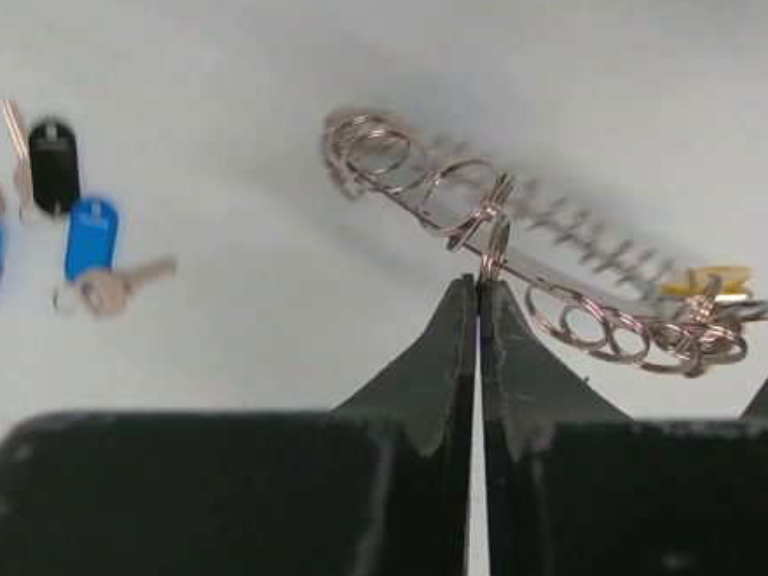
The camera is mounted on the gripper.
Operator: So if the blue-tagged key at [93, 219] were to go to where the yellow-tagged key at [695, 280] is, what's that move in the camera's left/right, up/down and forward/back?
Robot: right: 294 mm, down: 29 mm, back: 7 mm
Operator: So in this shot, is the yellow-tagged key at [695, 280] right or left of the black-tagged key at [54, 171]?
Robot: right
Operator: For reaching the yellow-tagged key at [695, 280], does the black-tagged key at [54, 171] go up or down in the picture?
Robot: down
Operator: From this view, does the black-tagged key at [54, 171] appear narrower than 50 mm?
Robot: yes
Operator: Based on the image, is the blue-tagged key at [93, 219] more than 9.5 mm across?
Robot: yes
